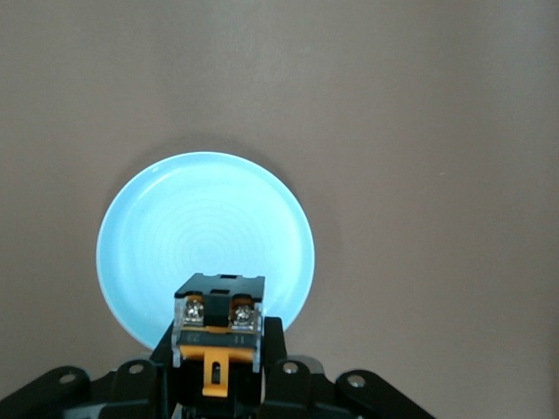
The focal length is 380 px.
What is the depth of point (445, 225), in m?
0.352
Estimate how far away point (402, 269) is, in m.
0.355
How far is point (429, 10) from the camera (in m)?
0.328
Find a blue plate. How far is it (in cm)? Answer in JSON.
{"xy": [209, 213], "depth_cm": 33.3}
